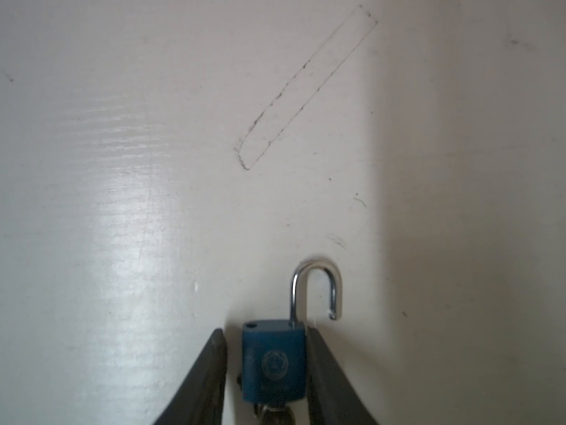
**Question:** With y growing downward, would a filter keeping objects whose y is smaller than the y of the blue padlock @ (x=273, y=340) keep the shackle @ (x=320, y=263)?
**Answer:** Yes.

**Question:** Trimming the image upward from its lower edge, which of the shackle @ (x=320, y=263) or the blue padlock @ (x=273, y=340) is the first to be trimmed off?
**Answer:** The blue padlock.

